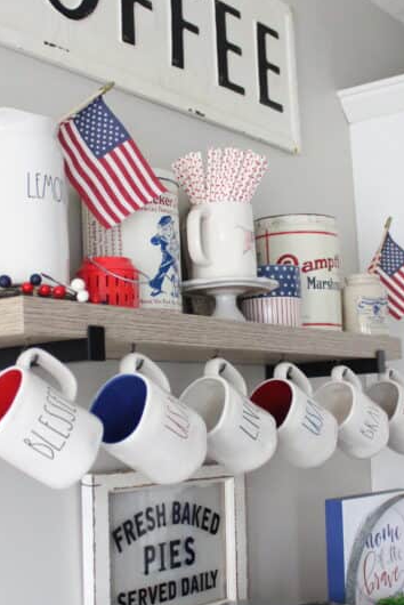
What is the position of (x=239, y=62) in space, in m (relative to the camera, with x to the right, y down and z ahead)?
(0.06, -0.37, 1.58)

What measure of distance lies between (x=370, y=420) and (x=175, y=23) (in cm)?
62

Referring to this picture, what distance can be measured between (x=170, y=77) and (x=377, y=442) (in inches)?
23.3

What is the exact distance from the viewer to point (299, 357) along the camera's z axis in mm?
1494

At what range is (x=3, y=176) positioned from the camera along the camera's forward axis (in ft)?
3.35

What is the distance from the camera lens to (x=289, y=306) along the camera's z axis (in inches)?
53.6

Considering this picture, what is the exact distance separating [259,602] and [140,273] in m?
0.46

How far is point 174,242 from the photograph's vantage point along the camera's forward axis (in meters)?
1.22

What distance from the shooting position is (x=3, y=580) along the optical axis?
3.62ft

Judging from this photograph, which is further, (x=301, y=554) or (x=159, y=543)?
(x=301, y=554)

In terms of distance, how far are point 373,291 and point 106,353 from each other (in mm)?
556

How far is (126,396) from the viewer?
1.06m

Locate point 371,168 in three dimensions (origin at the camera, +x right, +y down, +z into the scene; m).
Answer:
(0.32, -0.25, 1.92)

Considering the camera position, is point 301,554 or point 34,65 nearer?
point 34,65

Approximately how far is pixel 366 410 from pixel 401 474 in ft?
1.59

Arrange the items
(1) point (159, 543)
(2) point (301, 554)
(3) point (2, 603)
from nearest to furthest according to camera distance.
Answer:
(3) point (2, 603)
(1) point (159, 543)
(2) point (301, 554)

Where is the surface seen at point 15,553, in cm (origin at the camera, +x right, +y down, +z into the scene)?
(-21, 28, 112)

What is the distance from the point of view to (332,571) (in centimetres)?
149

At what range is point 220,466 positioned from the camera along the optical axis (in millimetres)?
1428

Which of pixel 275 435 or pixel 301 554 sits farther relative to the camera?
pixel 301 554

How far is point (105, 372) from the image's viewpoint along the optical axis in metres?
1.29

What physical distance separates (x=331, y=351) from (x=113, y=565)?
429 mm

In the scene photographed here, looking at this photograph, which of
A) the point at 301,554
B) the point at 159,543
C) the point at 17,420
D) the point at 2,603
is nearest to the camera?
the point at 17,420
